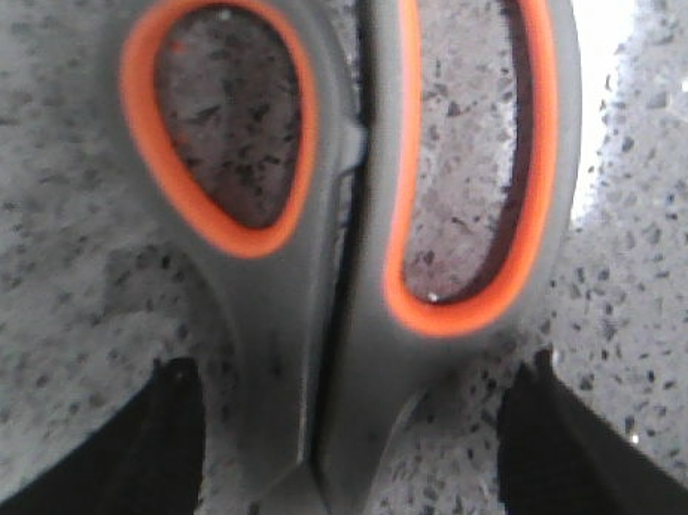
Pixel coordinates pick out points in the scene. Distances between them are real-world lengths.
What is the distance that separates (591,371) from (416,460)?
0.121 feet

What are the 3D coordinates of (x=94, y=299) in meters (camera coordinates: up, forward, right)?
(-0.008, 0.137, -0.046)

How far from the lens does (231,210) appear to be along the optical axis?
0.132 m

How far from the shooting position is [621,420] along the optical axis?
0.138m

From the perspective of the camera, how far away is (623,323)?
0.439 ft

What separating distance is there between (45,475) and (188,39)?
0.244 ft

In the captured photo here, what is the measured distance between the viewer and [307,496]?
0.137m

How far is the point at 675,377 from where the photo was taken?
136 millimetres

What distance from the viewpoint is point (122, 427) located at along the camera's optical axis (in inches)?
3.60

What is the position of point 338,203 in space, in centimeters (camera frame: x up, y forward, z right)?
(0.9, 12.4, -0.1)

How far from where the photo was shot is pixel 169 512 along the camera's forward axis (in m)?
0.098

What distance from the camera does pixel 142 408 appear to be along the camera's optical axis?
9.6 cm

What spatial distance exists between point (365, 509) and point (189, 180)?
0.230 feet

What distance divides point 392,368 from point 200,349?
3.7cm

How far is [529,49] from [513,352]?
0.179 ft

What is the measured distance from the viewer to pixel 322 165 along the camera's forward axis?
0.120 m

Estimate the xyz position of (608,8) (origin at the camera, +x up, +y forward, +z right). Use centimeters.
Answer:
(4.2, 12.0, 4.4)

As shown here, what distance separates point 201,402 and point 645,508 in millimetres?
64
